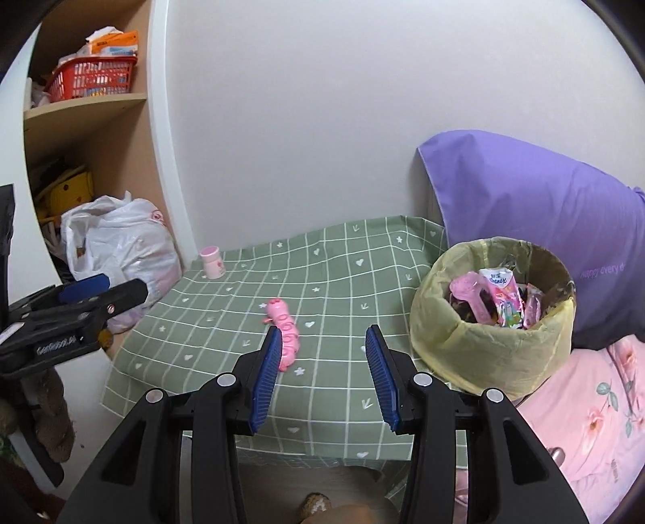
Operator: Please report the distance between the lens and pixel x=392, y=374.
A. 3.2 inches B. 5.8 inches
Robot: A
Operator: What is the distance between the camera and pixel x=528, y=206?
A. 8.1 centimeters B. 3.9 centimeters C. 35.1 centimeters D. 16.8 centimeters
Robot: C
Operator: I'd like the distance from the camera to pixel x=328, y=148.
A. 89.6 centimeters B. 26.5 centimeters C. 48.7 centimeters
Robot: C
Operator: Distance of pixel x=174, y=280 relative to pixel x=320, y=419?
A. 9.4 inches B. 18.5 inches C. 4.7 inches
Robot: B
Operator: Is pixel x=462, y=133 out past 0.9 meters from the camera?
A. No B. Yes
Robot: A
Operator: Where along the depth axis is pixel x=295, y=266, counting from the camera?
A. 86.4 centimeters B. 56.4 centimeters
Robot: B
